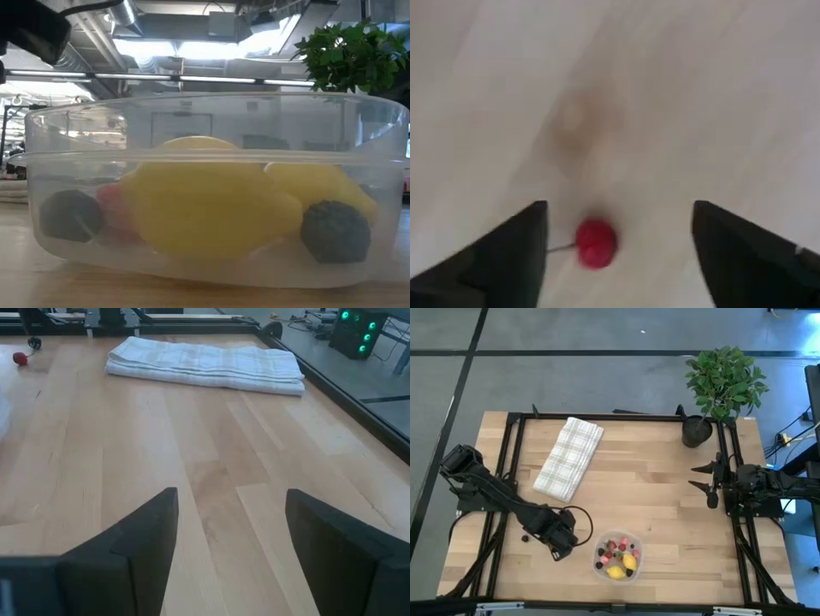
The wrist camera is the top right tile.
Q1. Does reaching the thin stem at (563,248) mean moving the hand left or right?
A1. left

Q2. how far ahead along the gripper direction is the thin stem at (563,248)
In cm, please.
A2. approx. 8.0 cm

